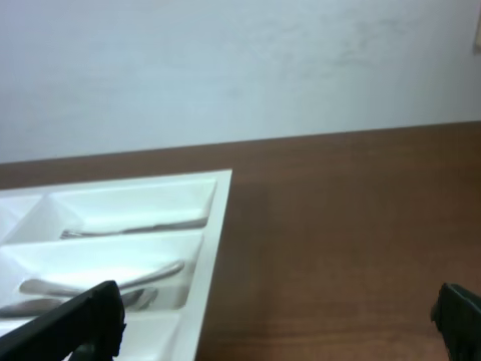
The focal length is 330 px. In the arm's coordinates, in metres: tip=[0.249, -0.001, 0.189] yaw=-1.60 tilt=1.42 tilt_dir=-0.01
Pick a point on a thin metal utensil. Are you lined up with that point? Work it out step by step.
Thin metal utensil: at (35, 286)
Where the gripper would land, going straight down: below the image
Error right in the image ~ -0.302 m
Error up in the image ~ 0.179 m
Image right, in the arm's axes = (cos(yaw), sin(yaw)) = (cos(-1.60), sin(-1.60)) = (-0.029, -1.000)
Image up, in the arm's axes = (-sin(yaw), cos(yaw)) = (1.000, -0.029)
Move = error right * image right + error up * image up = -0.302 * (-0.029, -1.000) + 0.179 * (1.000, -0.029) = (0.188, 0.297) m
New position = tip + move = (0.249, -0.001) + (0.188, 0.297) = (0.437, 0.296) m
Distance to move = sqrt(0.188**2 + 0.297**2) = 0.352 m
Lined up (within 0.02 m)? 0.352 >= 0.02, so no
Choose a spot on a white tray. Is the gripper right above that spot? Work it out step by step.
White tray: at (106, 255)
Where the gripper would land, going straight down: below the image
Error right in the image ~ -0.219 m
Error up in the image ~ 0.201 m
Image right, in the arm's axes = (cos(yaw), sin(yaw)) = (cos(-1.60), sin(-1.60)) = (-0.029, -1.000)
Image up, in the arm's axes = (-sin(yaw), cos(yaw)) = (1.000, -0.029)
Move = error right * image right + error up * image up = -0.219 * (-0.029, -1.000) + 0.201 * (1.000, -0.029) = (0.207, 0.213) m
New position = tip + move = (0.249, -0.001) + (0.207, 0.213) = (0.456, 0.212) m
Distance to move = sqrt(0.207**2 + 0.213**2) = 0.297 m
Lined up (within 0.02 m)? 0.297 >= 0.02, so no
